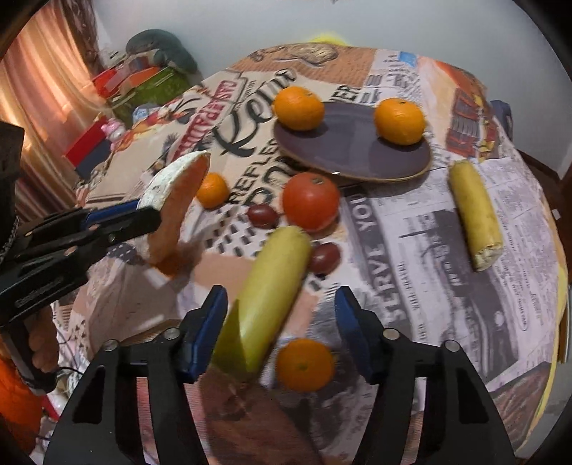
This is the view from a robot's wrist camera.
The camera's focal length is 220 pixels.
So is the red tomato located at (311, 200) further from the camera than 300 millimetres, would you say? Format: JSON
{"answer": false}
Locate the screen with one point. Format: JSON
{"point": null}
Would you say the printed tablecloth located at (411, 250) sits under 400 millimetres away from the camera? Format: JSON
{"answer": true}
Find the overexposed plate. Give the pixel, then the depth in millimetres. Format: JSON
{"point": null, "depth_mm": null}
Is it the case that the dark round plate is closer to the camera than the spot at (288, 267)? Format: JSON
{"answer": false}
